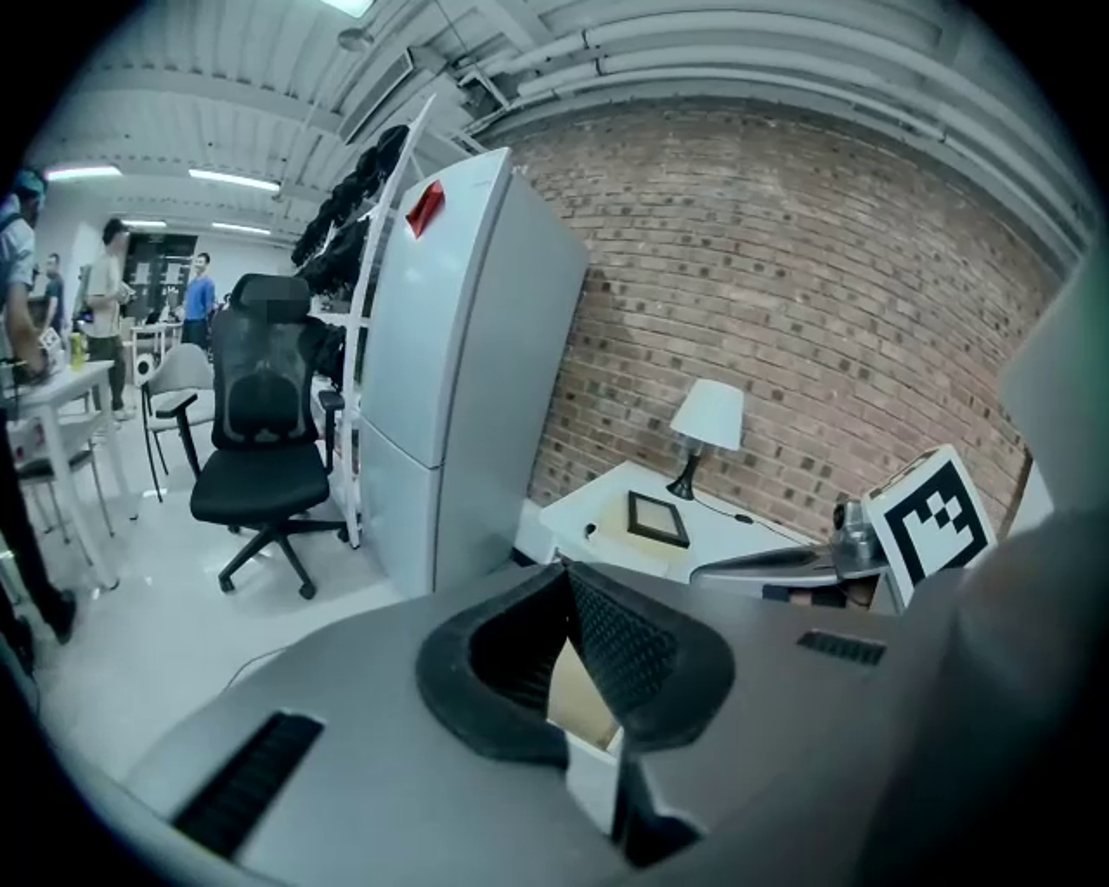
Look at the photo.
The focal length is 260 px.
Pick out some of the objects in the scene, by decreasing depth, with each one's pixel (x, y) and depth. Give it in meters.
- white table lamp: [711, 413], 0.676 m
- white refrigerator: [480, 281], 0.572 m
- black picture frame: [678, 537], 0.419 m

